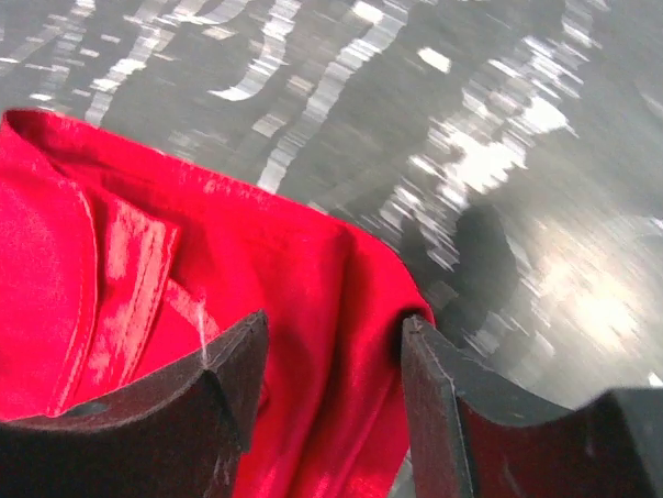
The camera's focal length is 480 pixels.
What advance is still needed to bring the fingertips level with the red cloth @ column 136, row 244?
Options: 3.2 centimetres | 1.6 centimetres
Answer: 3.2 centimetres
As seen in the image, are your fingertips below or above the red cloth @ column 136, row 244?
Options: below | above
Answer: below
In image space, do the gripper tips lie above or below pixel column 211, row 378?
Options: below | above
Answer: above
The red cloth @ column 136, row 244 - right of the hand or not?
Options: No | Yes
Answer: No
